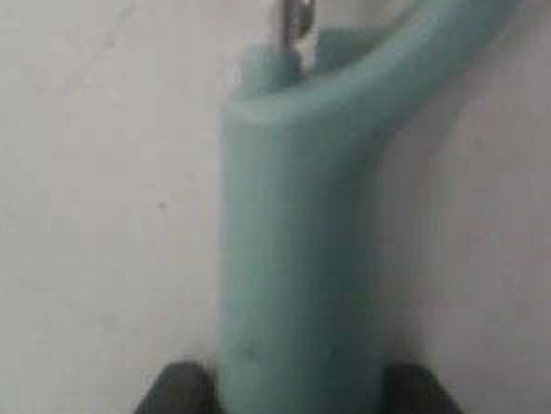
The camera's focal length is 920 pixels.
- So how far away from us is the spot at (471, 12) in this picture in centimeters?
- 9.0 cm
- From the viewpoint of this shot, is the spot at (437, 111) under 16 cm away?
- yes
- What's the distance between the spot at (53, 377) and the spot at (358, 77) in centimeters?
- 5.6 cm
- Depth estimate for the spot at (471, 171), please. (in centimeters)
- 10.3 cm
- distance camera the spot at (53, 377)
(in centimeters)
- 11.7 cm
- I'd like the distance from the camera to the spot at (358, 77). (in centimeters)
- 9.2 cm
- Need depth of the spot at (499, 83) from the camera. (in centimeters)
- 9.9 cm
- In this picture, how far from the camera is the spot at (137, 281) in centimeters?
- 11.1 cm
